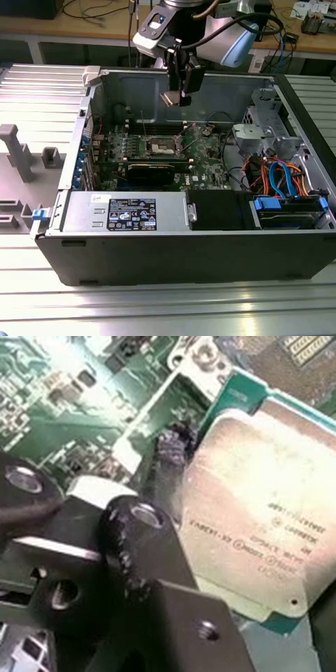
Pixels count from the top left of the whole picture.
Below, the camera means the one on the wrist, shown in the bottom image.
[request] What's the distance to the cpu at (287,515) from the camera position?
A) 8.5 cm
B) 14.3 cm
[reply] B)
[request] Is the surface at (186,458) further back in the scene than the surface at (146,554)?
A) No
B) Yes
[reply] B)
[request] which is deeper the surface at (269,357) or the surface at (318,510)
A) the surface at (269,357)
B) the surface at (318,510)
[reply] A)
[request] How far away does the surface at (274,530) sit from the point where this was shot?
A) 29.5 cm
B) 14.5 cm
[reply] B)
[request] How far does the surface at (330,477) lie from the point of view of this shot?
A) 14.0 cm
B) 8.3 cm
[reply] A)
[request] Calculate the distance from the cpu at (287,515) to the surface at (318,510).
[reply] 0.7 cm.
